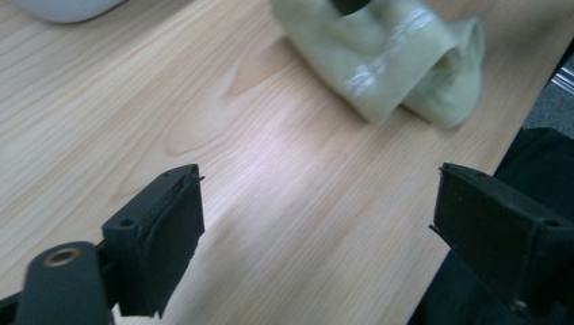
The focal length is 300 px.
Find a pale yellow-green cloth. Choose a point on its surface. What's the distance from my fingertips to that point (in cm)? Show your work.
Where the fingertips would meet: pixel (312, 182), depth ≈ 11.4 cm
Pale yellow-green cloth: pixel (393, 57), depth ≈ 13.7 cm
Ahead = object depth − fingertip depth = 13.7 − 11.4 = 2.3 cm
Right of the fingertips ≈ 4.0 cm
Down from the fingertips ≈ -5.7 cm
Straight-line distance = √(ahead² + right² + down²) = √(2.3² + 4.0² + (-5.7)²) = 7.3 cm
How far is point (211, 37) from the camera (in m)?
0.17
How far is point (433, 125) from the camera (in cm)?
15.7
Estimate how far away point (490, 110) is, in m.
0.16
